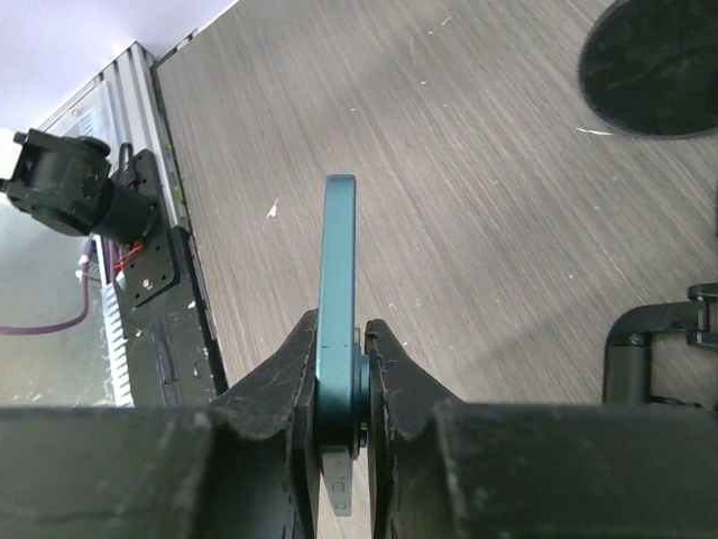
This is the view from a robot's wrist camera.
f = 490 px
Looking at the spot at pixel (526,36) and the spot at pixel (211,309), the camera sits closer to the spot at pixel (526,36).
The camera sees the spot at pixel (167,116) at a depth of 61.8 cm.
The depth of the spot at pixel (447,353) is 36.8 cm.
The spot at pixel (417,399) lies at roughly 8.3 cm from the camera.
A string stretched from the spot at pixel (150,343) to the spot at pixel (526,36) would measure 46.5 cm.
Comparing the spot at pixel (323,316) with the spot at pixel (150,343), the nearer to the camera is the spot at pixel (323,316).
